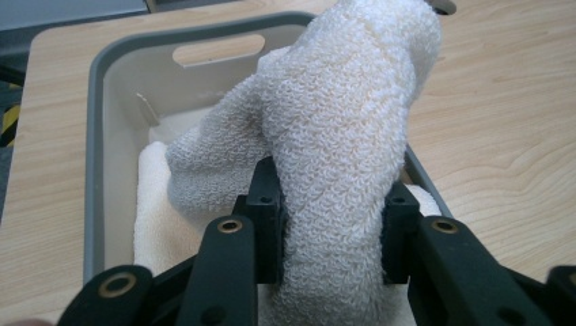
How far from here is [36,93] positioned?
0.315 m

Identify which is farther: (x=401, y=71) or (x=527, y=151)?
(x=527, y=151)

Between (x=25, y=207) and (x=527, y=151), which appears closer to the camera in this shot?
(x=25, y=207)

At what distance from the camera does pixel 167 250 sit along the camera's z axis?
0.193 m

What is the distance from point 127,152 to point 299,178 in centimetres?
19.5

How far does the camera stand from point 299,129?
8.4 centimetres

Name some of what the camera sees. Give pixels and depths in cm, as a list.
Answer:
- white towel (340, 136): 8.1 cm
- grey basket (102, 136): 19.4 cm

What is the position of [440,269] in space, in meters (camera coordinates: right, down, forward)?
(0.032, 0.022, 0.060)

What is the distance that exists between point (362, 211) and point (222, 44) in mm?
347

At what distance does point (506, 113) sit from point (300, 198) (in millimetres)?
352

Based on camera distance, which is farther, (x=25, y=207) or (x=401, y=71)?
(x=25, y=207)

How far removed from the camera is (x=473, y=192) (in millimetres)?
274

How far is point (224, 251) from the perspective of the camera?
0.208 feet

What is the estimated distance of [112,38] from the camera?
14.42 inches

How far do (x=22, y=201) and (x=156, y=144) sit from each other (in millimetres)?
131

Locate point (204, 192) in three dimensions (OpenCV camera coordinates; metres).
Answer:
(-0.034, 0.012, 0.123)

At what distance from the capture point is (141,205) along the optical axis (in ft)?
0.692

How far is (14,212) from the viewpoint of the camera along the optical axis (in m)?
0.246
